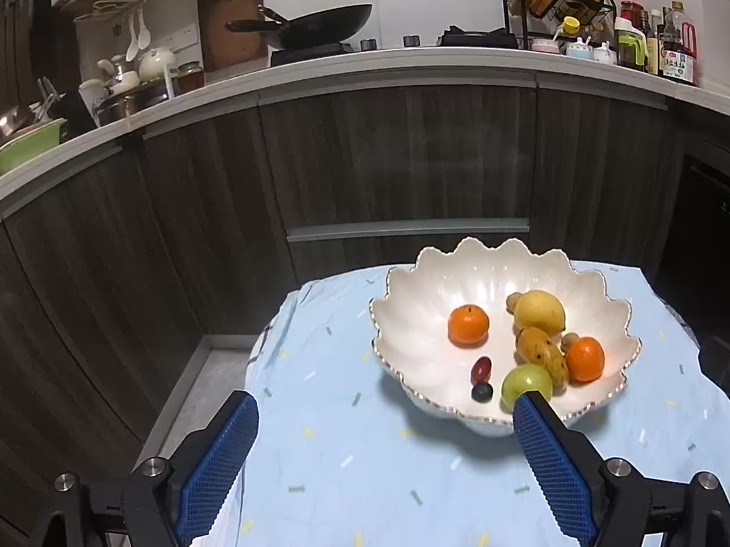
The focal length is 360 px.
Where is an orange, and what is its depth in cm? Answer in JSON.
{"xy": [469, 326], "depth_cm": 37.6}
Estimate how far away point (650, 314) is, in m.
0.387
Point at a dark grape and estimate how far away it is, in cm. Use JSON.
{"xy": [482, 392], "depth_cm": 32.3}
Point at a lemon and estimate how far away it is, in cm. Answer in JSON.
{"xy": [540, 310], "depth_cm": 35.6}
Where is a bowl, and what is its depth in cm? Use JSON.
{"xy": [430, 281], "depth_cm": 43.6}
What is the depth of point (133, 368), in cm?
71.4
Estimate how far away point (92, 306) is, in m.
0.586
